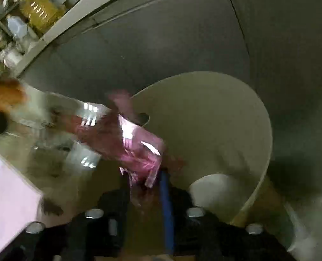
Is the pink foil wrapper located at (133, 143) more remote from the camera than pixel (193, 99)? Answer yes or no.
No.

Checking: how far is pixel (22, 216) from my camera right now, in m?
~0.196m.

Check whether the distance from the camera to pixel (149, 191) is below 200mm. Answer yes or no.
Yes.

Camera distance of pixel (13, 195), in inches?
~9.3in.

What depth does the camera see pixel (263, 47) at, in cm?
~27.0cm.

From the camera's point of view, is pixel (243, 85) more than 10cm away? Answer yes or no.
Yes.

